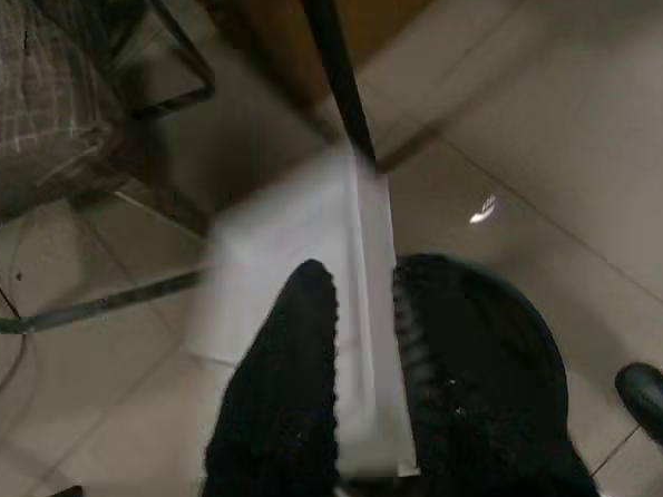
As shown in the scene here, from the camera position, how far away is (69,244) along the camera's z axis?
2.672 ft

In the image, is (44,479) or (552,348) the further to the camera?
(44,479)

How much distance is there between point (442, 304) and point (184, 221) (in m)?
0.483

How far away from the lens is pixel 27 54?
346 mm

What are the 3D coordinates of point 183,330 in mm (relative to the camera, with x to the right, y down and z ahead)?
(-242, 133, 734)

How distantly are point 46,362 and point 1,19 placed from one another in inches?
23.95

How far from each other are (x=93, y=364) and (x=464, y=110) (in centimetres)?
74.1

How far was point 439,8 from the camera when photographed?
78.3 cm

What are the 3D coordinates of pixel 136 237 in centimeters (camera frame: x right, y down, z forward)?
(-34.6, -1.9, 79.4)

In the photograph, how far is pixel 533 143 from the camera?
69.0 cm

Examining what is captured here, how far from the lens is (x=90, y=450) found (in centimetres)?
72.0

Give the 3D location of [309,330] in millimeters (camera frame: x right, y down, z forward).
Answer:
(-4, 13, 75)

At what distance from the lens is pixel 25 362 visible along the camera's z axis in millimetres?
780

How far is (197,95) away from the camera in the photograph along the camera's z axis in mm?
832

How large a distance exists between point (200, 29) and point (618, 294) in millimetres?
833

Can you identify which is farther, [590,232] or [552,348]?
[590,232]

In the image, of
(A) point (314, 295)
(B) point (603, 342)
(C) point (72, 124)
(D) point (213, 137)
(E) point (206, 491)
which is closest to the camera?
(E) point (206, 491)

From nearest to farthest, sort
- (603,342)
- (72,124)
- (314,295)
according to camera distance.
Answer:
(314,295), (72,124), (603,342)

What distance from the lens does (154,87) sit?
2.770 feet

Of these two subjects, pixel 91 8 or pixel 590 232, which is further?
pixel 590 232

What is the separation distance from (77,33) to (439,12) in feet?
1.995

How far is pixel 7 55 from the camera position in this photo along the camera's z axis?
344mm

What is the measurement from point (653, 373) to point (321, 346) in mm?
654
